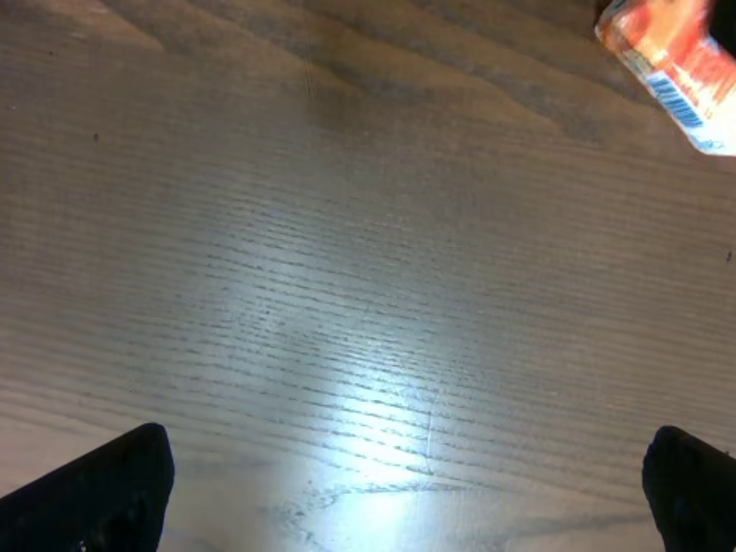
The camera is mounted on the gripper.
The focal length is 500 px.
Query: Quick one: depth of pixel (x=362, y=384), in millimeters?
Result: 242 mm.
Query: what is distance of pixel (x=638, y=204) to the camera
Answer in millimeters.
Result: 214 mm.
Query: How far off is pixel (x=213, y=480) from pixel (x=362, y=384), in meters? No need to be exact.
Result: 0.09 m.
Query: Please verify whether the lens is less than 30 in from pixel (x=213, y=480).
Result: Yep.
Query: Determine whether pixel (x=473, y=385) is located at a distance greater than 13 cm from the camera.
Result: Yep.
